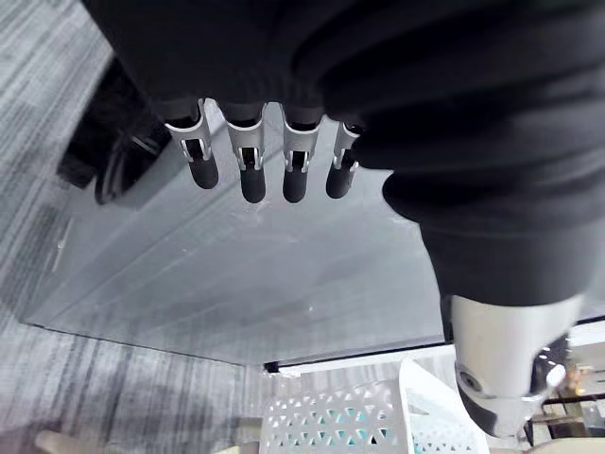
The photo places pixel (577, 269) at a depth of 6.2 cm.
The range from the camera to pixel (384, 154) is 6.5 cm.
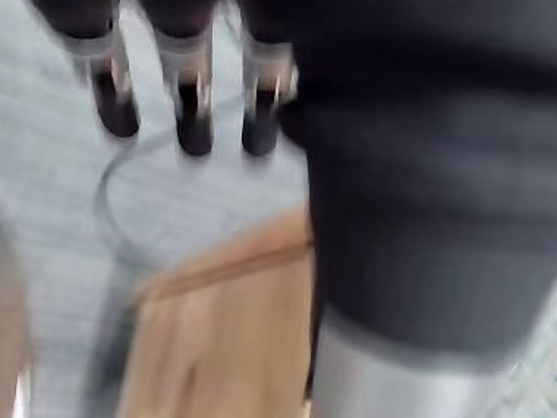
The photo places pixel (307, 57) at a depth of 6.3 cm.
The range from the camera to pixel (323, 270) is 7.5 cm.
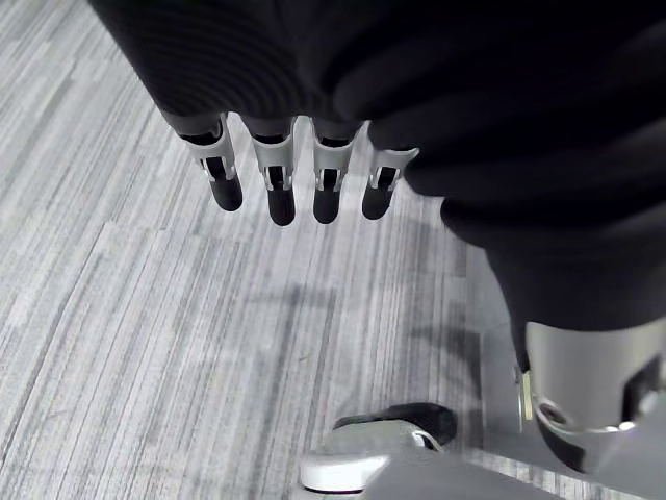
The photo places pixel (25, 299) at a depth of 59.7 cm.
The range from the camera to pixel (121, 274) is 61.0 cm.
